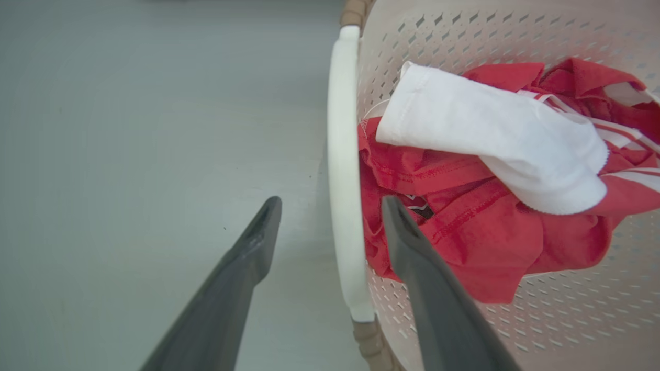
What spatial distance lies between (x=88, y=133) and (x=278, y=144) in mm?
204

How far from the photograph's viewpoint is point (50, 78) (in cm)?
25.7

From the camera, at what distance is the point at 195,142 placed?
0.266m

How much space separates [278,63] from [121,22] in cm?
17.0

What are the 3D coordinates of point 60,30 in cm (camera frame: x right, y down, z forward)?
(-28.5, -16.5, 25.7)

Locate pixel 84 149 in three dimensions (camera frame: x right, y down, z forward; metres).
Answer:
(-0.260, -0.038, 0.261)

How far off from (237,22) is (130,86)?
0.131 m

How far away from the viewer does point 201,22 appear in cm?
26.7

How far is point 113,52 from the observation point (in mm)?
262

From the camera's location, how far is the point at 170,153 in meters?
0.265

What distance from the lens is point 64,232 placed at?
0.816 feet

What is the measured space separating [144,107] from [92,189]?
0.103 meters

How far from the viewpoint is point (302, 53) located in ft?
0.885

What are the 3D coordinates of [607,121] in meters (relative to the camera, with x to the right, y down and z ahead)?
(0.213, -0.050, 0.185)

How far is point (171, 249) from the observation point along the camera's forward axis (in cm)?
25.0

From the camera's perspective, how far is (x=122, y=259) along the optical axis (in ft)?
0.822

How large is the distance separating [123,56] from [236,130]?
0.467 ft

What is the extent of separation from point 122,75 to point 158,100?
4.7cm
